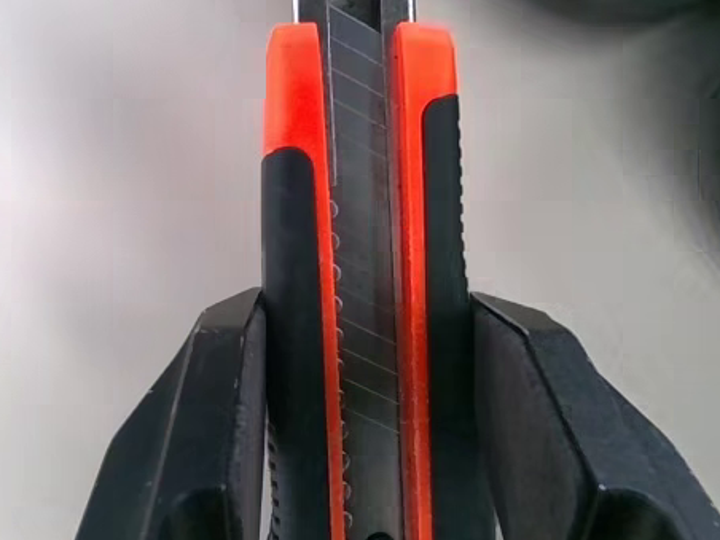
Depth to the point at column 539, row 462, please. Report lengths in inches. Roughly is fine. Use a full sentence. Seen from the camera, the point at column 539, row 462 lies at a depth of 3 inches.
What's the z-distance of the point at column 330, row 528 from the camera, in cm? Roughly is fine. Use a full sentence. The range from the camera to the point at column 330, row 528 is 8 centimeters.
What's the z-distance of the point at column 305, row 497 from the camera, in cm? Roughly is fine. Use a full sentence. From the lens, the point at column 305, row 497 is about 8 centimeters away.
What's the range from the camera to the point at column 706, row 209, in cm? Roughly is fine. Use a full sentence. The estimated depth of the point at column 706, row 209 from the camera is 12 centimeters.
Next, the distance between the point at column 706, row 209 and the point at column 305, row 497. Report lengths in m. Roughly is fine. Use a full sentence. In the real scene, the point at column 706, row 209 and the point at column 305, row 497 are separated by 0.09 meters, point to point.
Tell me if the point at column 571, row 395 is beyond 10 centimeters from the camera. no
